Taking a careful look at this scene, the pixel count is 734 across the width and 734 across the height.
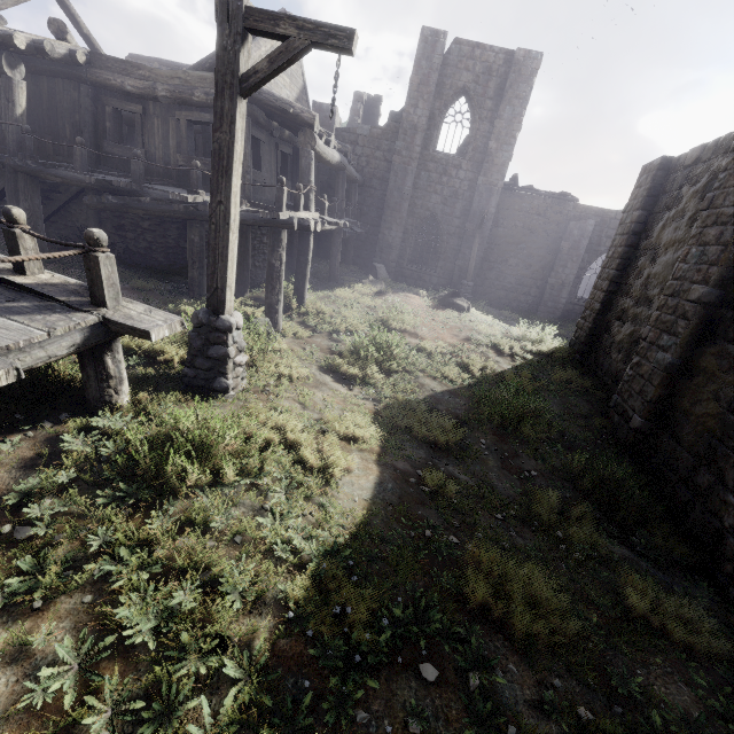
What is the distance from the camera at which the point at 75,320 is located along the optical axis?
3.64m

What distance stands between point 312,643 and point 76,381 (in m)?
4.36

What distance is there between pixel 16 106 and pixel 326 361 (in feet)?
32.6

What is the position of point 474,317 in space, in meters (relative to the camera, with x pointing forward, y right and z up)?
(14.77, 4.32, 2.01)

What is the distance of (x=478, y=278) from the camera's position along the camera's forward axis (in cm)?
2150

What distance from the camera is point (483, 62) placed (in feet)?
59.6

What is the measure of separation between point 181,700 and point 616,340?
11312 millimetres

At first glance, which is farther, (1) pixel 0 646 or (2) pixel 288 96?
(2) pixel 288 96

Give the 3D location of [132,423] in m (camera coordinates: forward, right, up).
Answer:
(4.12, -2.63, -0.64)

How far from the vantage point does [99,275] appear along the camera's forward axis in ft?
12.5

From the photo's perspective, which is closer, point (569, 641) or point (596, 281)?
point (569, 641)

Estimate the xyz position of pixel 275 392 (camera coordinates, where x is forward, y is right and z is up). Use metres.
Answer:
(6.00, -1.49, -0.42)

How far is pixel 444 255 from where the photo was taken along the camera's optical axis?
69.6ft

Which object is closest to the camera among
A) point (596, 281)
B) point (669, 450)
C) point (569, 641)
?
point (569, 641)

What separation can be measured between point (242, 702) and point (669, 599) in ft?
14.3

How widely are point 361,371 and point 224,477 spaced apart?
5.13m

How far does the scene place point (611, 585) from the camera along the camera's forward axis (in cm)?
391

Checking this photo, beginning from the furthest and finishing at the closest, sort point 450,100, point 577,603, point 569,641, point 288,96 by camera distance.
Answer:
point 450,100 > point 288,96 > point 577,603 > point 569,641

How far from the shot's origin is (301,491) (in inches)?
152

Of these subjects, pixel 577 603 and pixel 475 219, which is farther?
pixel 475 219

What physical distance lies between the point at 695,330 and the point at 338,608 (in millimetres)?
7707

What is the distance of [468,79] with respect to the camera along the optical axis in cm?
1842

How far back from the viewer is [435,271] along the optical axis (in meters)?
21.7
